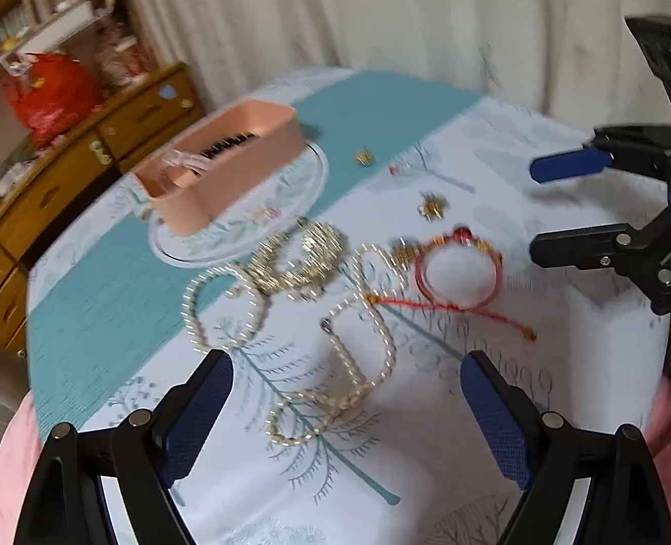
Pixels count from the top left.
### From where the camera stands, is the surface at (x=184, y=459) or the surface at (x=184, y=343) closer?
the surface at (x=184, y=459)

### From where the camera stands, is the surface at (x=509, y=436) or the surface at (x=284, y=202) closer?
the surface at (x=509, y=436)

### From where the camera stands, is the surface at (x=351, y=171) or the surface at (x=436, y=283) closer?
the surface at (x=436, y=283)

### Work out how far the surface at (x=419, y=100) is from the camera's viewpoint. Report lengths in inches.
14.1 in

### distance from the surface at (x=351, y=171) to the surface at (x=419, y=100)? Report lengths in inches.
7.0 in

### Not the pixel distance, the real one: how far is the surface at (x=509, y=436) from the surface at (x=284, y=202)? Report lengths in inches.
9.9 in

